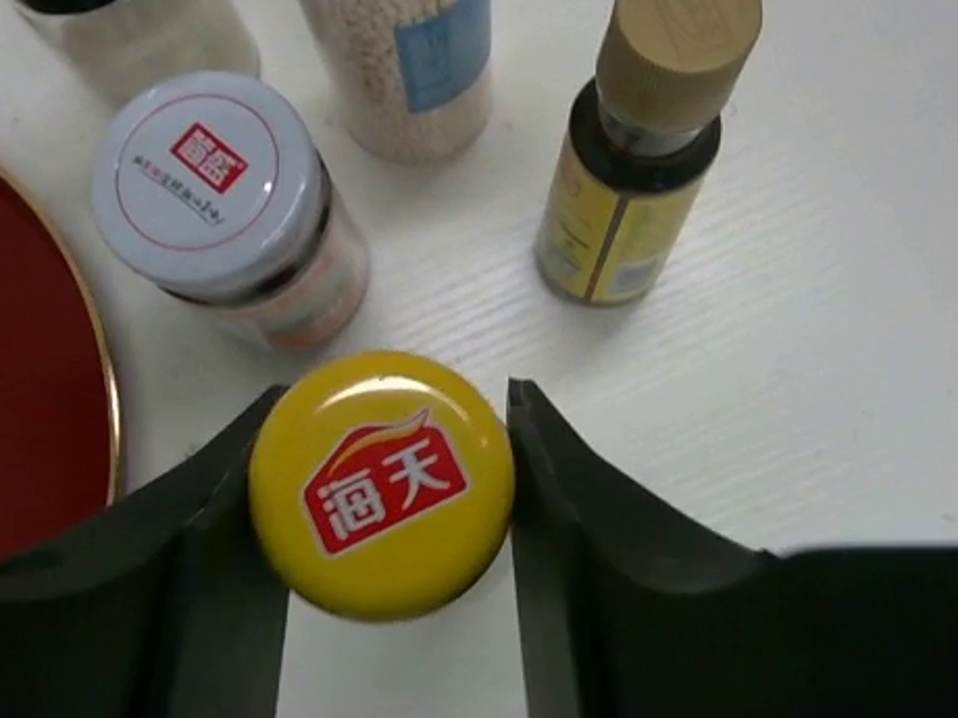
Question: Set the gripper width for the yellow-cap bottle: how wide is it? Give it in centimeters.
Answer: 3.3 centimeters

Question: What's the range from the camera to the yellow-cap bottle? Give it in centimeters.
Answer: 10.2 centimeters

